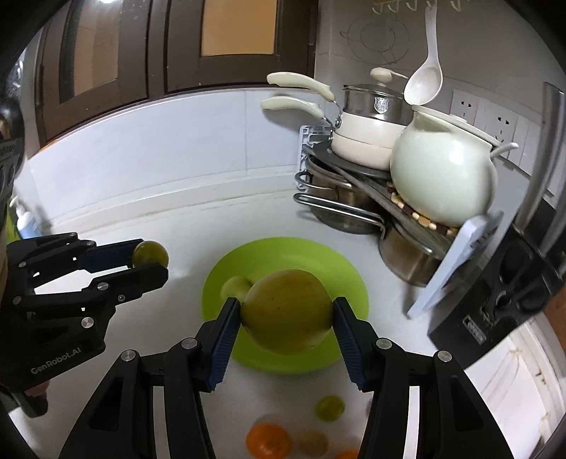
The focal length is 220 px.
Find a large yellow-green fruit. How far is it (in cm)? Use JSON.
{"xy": [286, 313], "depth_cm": 10.0}
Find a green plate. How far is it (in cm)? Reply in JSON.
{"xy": [254, 260], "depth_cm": 33.4}
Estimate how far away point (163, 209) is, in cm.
44.4
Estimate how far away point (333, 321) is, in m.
0.108
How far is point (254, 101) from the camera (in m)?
0.382
